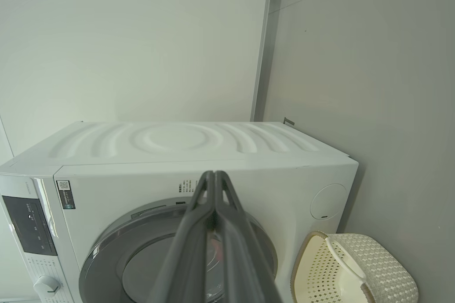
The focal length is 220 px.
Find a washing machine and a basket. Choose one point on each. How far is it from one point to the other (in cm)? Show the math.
Washing machine: pixel (96, 188), depth ≈ 41.8 cm
Basket: pixel (342, 259), depth ≈ 40.4 cm
Difference in the image plane ≈ 49.2 cm
Depth difference = 41.8 - 40.4 = 1.4 cm
Straight-line distance = sqrt(difference in the image plane^2 + depth difference^2) = sqrt(49.2^2 + 1.4^2) = 49.2 cm
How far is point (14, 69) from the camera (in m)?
0.777
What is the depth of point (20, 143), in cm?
89.2
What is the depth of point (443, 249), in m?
0.344
